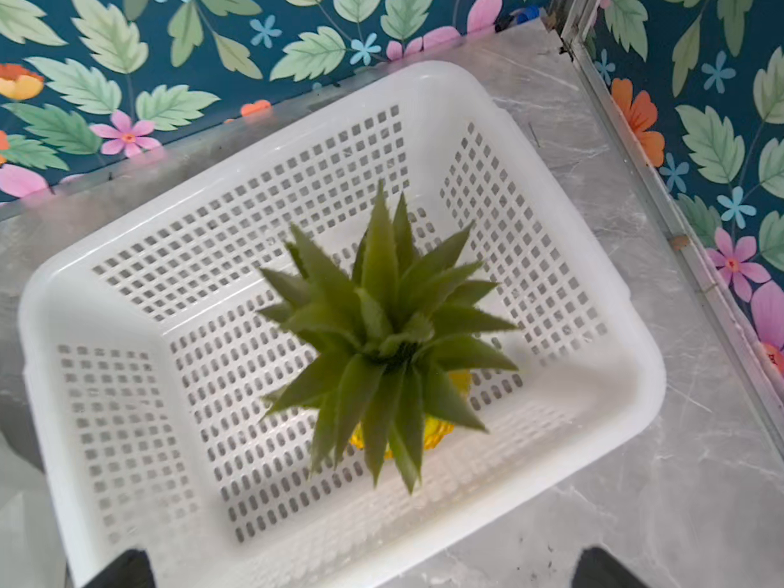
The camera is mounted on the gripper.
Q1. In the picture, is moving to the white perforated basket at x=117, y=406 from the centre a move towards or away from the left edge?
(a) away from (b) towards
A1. (b) towards

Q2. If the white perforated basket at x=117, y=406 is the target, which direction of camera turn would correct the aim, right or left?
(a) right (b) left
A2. (b) left

